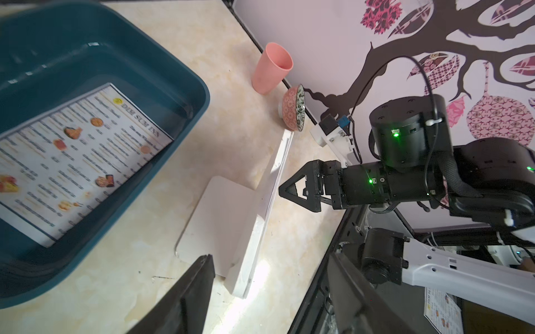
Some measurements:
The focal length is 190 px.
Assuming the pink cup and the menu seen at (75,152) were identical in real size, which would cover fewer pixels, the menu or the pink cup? the pink cup
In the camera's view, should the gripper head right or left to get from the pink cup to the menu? left
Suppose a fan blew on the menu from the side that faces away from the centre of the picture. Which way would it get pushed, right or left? right
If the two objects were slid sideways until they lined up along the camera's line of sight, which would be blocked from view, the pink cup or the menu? the pink cup
